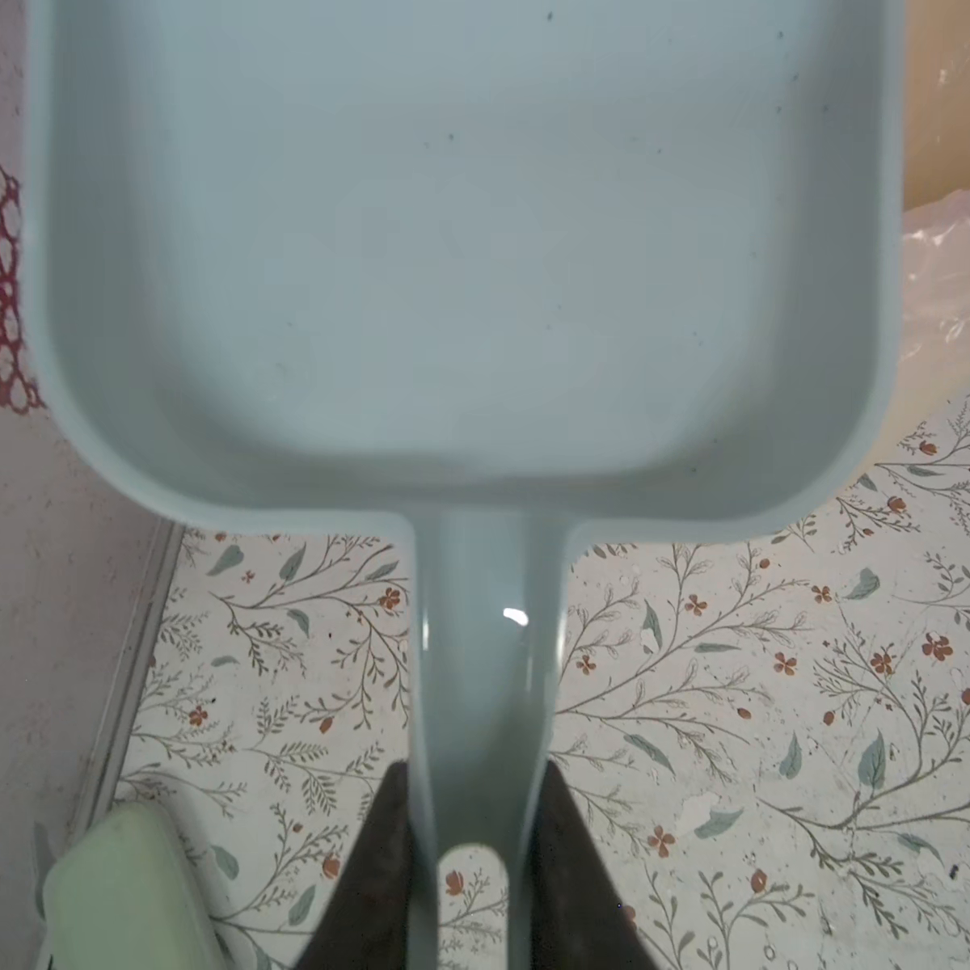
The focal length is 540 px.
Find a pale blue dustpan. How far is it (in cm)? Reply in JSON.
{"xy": [462, 251], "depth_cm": 9.1}
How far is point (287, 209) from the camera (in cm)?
8.9
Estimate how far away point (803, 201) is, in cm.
8.8
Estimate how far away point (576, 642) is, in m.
0.387
